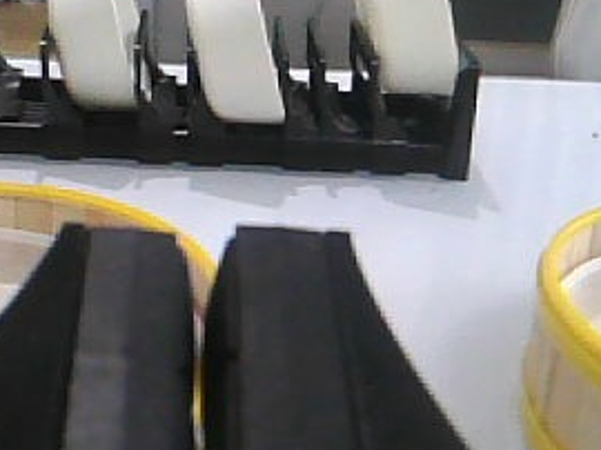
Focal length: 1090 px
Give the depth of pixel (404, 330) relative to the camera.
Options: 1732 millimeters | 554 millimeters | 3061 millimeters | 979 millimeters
554 millimeters
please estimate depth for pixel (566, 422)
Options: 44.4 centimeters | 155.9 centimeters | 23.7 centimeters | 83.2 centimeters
44.4 centimeters
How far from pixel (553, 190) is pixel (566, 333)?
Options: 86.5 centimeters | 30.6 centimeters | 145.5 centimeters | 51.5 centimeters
30.6 centimeters
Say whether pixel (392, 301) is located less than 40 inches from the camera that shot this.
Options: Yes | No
Yes
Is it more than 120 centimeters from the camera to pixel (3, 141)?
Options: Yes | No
No
